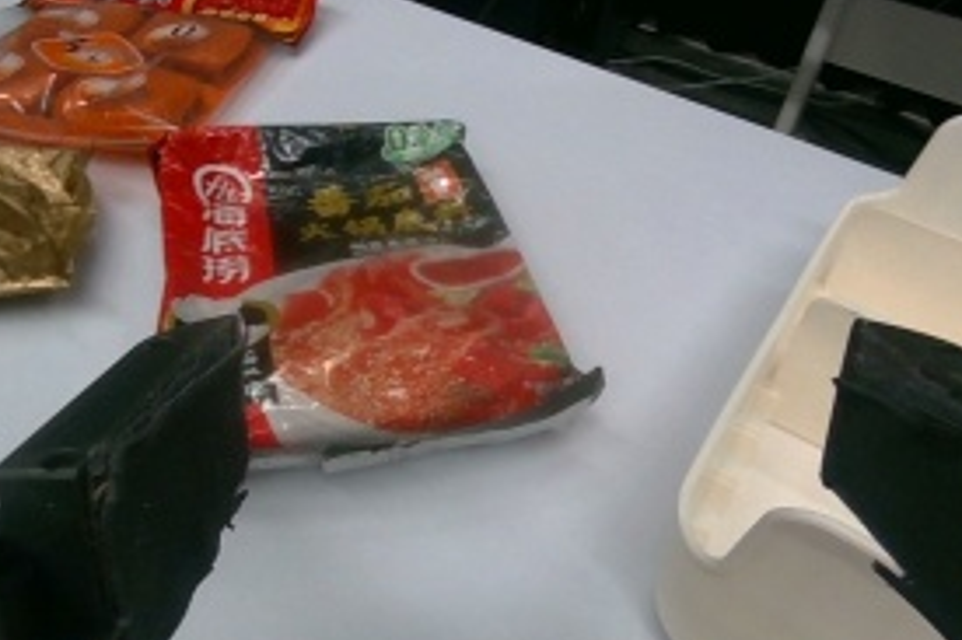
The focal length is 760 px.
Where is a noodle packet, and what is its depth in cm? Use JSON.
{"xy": [334, 232], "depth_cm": 32.4}
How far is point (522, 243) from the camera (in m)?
0.360
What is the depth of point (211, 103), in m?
0.418
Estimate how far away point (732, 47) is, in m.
2.141
